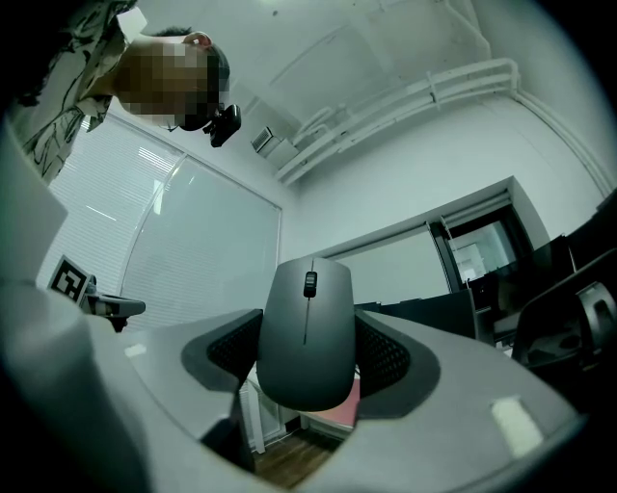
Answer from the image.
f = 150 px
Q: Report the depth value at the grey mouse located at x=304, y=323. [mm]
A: About 89 mm.
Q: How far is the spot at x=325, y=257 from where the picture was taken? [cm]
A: About 157.6 cm.
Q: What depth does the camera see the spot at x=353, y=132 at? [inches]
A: About 51.6 in.
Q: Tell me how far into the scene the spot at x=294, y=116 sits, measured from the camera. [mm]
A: About 1663 mm.
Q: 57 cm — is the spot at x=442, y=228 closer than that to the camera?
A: No.
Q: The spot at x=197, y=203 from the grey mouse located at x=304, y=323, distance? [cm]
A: About 129.3 cm.
